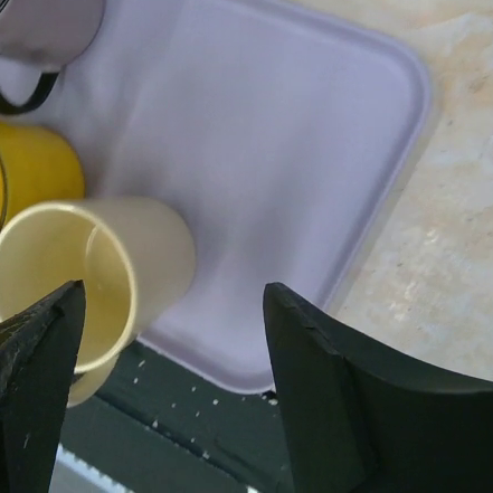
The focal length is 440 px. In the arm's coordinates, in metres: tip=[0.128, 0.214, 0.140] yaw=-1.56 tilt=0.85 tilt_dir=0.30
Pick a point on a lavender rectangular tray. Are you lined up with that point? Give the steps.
Lavender rectangular tray: pixel (275, 124)
Where the gripper would land if lowered straight down: (241, 247)
Offset right in the picture: about 0.020 m
Offset up in the picture: about 0.073 m
Picture right, in the arm's axes = (cos(yaw), sin(yaw)) = (cos(-1.56), sin(-1.56)) = (0.011, -1.000)
Picture up, in the arm's axes = (-sin(yaw), cos(yaw)) = (1.000, 0.011)
Move = offset right * picture right + offset up * picture up = 0.020 * (0.011, -1.000) + 0.073 * (1.000, 0.011) = (0.073, -0.019) m
Target = tip + move = (0.128, 0.214) + (0.073, -0.019) = (0.201, 0.195) m
Distance to move = sqrt(0.073^2 + (-0.019)^2) = 0.075 m
Lined up (within 0.02 m)? 0.075 >= 0.02, so no
